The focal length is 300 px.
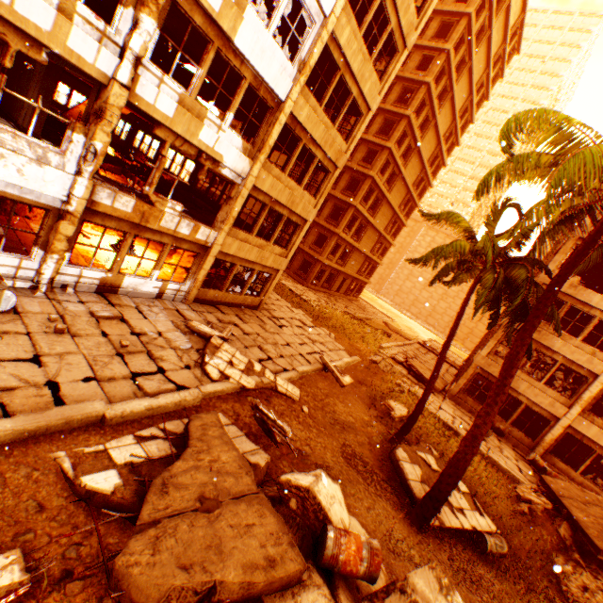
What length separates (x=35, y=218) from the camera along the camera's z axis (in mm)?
11492

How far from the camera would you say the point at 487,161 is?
222 ft

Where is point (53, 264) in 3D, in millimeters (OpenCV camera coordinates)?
(-6851, -1027, 8320)

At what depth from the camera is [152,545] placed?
12.1 feet

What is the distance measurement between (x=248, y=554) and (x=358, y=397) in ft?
36.5

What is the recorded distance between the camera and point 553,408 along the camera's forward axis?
16656mm

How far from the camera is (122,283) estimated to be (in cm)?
1042

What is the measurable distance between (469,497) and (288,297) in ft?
53.2

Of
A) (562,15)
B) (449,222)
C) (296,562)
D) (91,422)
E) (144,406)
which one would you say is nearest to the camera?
(296,562)

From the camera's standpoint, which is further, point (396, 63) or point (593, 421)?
point (593, 421)

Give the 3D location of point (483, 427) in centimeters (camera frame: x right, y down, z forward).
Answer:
(466, 321, 770)

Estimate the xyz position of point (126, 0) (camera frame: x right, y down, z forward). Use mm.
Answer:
(-3949, -6802, 6812)

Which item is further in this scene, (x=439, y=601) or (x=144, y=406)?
(x=144, y=406)

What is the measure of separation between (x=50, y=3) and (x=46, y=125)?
1097 centimetres

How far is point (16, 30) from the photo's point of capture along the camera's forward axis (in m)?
5.93

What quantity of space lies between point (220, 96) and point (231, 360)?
1466 cm

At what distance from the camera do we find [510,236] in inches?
413

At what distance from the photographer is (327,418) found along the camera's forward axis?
418 inches

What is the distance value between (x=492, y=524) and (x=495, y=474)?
294cm

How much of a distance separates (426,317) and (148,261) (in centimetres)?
5864

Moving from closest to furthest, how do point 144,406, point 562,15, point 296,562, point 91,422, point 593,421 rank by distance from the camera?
point 296,562 < point 91,422 < point 144,406 < point 593,421 < point 562,15

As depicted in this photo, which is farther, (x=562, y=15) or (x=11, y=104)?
(x=562, y=15)

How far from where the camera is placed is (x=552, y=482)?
43.1 ft
